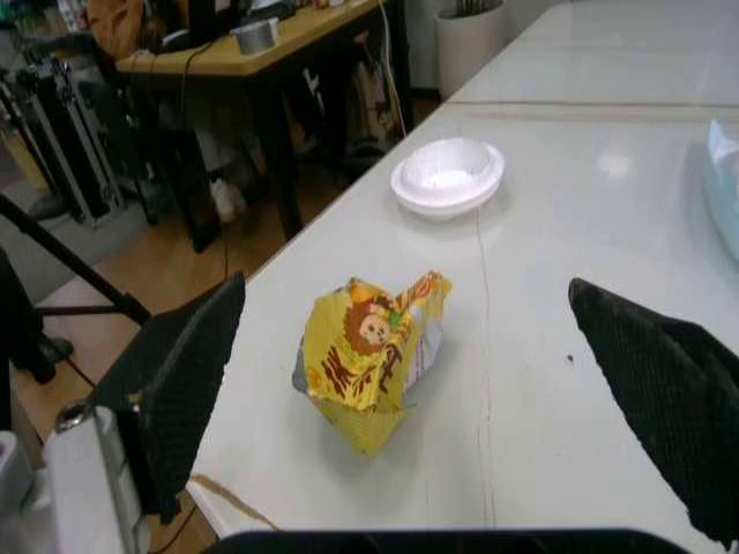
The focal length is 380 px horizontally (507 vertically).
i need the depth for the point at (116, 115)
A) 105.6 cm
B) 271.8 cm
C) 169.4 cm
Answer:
C)
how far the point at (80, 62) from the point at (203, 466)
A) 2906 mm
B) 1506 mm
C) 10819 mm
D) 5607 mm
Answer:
A)
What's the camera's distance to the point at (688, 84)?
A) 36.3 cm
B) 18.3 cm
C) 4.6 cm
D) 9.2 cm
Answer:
A)
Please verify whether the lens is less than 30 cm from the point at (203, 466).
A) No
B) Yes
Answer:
B)
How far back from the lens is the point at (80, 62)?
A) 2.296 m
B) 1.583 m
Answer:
A)
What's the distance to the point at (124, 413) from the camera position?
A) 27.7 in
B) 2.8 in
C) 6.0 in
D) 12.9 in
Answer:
B)
